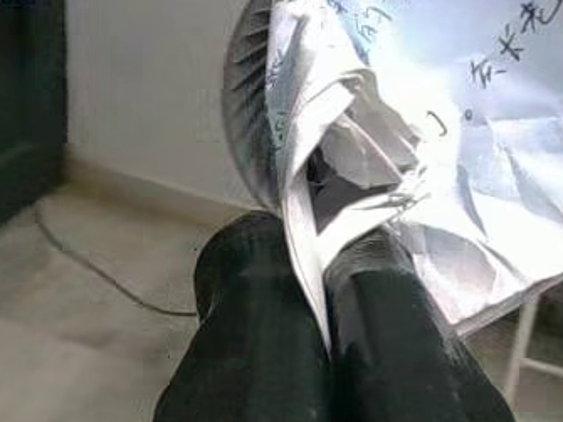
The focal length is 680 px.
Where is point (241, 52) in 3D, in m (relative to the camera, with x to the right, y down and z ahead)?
(-0.036, -0.137, 0.595)

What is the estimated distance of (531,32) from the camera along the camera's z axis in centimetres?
11.1

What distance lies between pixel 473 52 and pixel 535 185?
0.026 m

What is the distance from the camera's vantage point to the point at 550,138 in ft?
0.351

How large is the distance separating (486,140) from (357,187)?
0.032m

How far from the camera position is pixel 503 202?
10.4 centimetres

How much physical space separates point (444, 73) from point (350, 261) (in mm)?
53

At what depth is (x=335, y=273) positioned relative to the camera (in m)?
0.075

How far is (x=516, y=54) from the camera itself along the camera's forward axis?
0.367ft

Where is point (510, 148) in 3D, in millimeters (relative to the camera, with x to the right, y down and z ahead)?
(35, -10, 108)

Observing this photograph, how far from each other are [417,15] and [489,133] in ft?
0.080

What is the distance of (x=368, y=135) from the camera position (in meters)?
0.088

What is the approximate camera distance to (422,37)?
11.8 centimetres

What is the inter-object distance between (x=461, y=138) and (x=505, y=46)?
1.8 cm

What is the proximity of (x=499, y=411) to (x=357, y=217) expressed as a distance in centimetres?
2.9

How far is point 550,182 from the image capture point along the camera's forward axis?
10.5cm

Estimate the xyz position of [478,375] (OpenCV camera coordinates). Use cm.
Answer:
(1.9, 1.6, 6.5)

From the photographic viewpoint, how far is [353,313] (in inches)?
2.64
